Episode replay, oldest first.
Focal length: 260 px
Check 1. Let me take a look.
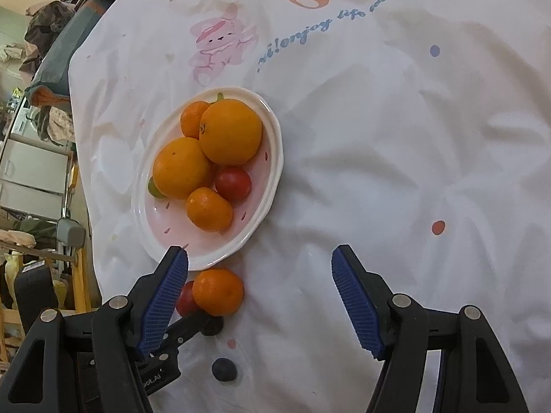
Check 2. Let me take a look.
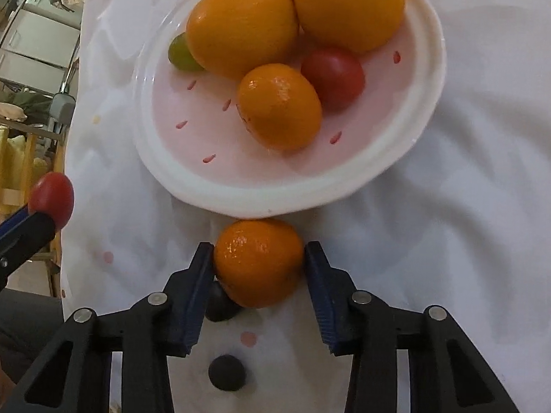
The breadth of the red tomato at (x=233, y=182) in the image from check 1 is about 0.035 m.
